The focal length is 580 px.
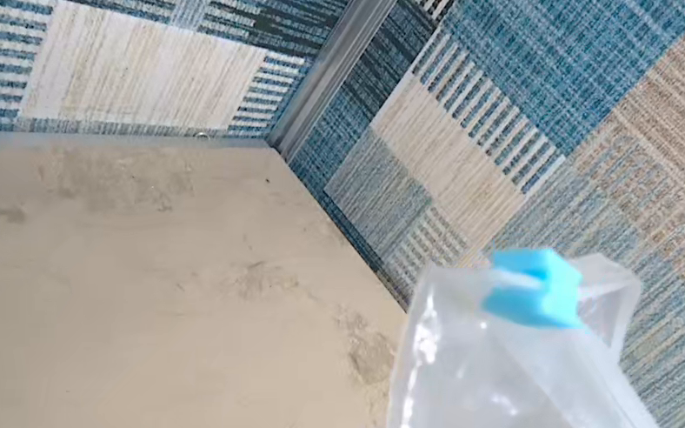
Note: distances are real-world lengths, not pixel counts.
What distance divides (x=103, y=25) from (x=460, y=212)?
41.9 centimetres

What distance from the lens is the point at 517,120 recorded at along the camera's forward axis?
0.67 meters

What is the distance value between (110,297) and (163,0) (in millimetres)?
268

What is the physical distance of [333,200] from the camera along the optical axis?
82.1 cm

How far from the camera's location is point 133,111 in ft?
2.08

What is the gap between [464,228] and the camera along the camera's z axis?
2.342ft

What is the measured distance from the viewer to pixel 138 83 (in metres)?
0.62

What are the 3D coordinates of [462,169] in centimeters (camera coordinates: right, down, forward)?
(14.8, -4.9, 70.9)

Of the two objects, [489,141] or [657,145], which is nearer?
[657,145]

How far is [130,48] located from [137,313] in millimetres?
251

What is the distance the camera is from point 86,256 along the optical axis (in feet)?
1.53

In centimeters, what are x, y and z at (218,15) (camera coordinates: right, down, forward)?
(-12.2, -18.4, 62.3)

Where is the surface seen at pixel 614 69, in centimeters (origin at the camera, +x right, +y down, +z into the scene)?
(28.4, -13.9, 60.2)

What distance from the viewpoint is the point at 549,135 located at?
0.65 meters

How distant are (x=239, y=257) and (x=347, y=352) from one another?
137mm

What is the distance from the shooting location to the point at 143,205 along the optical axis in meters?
0.55

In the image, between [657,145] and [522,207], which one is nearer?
[657,145]

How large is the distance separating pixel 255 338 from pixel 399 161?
33.1 cm

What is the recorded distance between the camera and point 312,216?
720mm

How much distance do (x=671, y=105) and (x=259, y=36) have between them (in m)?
0.44
